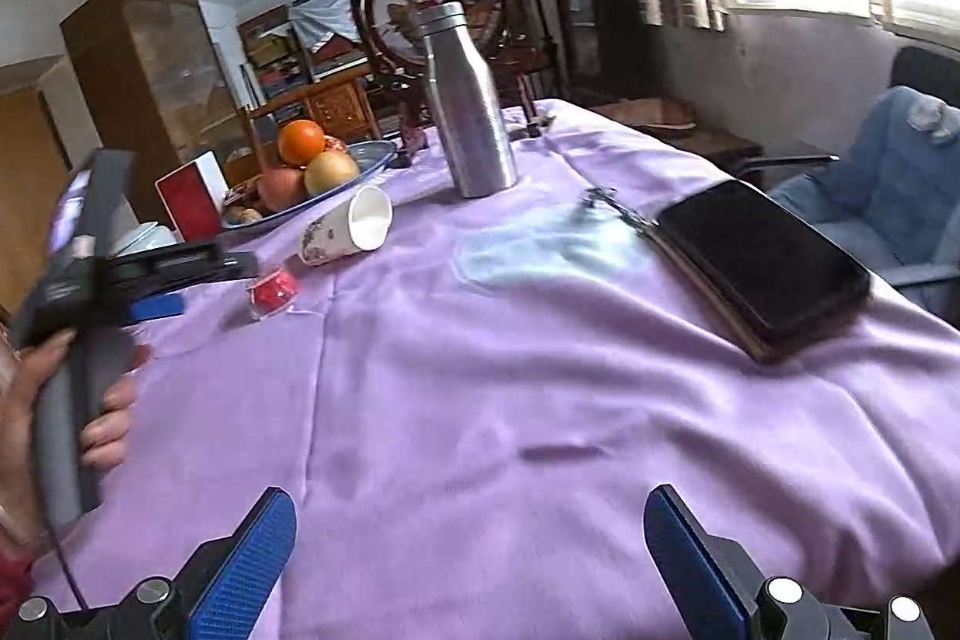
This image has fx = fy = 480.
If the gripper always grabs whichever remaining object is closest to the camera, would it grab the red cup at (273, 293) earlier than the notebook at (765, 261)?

No.

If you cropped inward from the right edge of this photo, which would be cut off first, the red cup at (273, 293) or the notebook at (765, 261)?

The notebook.

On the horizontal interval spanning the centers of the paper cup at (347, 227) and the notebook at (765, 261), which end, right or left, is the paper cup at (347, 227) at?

Left.

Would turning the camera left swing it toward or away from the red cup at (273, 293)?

Toward.

